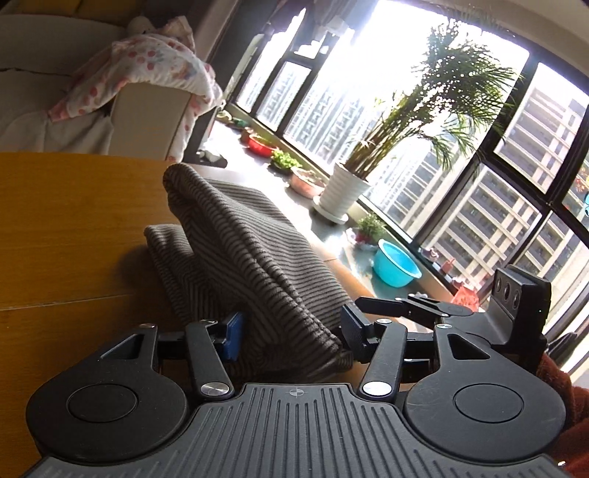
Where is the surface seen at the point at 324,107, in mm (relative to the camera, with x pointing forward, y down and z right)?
(2633, -1416, 306)

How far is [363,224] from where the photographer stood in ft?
6.775

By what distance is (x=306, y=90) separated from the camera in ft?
9.022

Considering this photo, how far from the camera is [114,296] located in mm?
184

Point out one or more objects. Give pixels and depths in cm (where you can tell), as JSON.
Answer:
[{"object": "red sleeve", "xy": [560, 386]}, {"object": "potted palm", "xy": [346, 191], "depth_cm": 200.3}, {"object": "blue basin", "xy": [396, 268], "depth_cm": 173.6}, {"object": "wooden table", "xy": [55, 221]}]

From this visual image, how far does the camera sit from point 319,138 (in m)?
2.731

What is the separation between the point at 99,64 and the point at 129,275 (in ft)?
2.462

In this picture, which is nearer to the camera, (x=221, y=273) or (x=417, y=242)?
(x=221, y=273)

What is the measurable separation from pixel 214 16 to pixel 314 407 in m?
1.252

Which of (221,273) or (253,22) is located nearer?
(221,273)

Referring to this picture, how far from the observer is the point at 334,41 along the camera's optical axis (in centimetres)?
237.4

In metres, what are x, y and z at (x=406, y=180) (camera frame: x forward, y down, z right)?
(2.106, -0.514, 0.911)

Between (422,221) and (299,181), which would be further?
(299,181)

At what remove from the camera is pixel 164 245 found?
0.731 feet

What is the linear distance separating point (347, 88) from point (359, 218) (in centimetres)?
135.7

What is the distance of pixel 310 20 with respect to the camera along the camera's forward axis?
206.4cm

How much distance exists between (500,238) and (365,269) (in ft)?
3.614

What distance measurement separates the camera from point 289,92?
296.1 centimetres
